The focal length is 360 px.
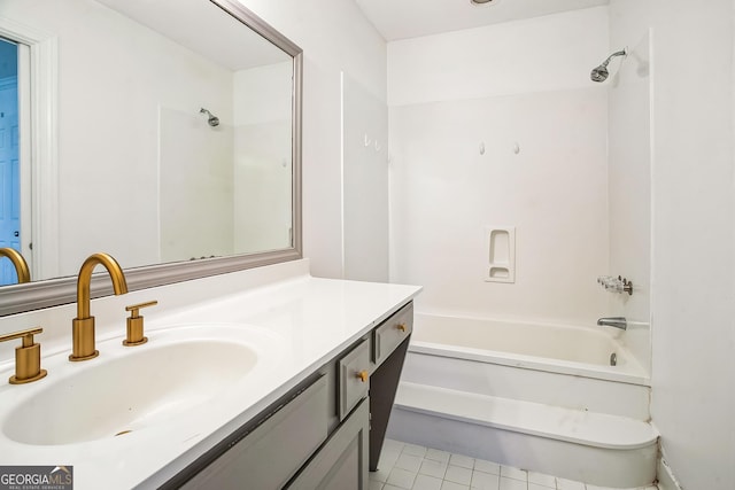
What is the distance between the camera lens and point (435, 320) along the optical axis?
100 inches

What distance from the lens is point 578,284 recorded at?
228 cm

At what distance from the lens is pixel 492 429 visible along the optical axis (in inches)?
62.6

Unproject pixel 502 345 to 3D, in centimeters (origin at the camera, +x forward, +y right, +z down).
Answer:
(238, 89, 67)

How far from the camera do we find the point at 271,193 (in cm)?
145

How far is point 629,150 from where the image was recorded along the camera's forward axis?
180 centimetres

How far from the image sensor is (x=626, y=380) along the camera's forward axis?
1.57 metres

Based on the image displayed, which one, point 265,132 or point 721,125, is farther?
point 265,132

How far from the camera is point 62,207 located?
2.58 feet

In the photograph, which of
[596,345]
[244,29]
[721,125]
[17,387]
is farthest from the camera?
[596,345]

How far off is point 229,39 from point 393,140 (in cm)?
160

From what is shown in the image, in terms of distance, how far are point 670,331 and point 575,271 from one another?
3.00 ft

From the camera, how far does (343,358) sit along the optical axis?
2.63 feet

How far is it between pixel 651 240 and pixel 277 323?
1.58 m

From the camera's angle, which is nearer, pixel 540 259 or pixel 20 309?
pixel 20 309

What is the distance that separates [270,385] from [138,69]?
2.94 ft

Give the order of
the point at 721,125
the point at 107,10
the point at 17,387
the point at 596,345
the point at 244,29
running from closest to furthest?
the point at 17,387 < the point at 107,10 < the point at 721,125 < the point at 244,29 < the point at 596,345

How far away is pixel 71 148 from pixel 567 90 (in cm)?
251

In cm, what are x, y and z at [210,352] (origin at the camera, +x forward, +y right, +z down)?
(82, -35, 24)

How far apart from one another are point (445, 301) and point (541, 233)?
0.79 metres

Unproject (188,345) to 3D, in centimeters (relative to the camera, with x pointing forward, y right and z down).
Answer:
(81, -40, 23)

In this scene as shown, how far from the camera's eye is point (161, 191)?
1.01 meters

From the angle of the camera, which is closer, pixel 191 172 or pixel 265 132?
pixel 191 172
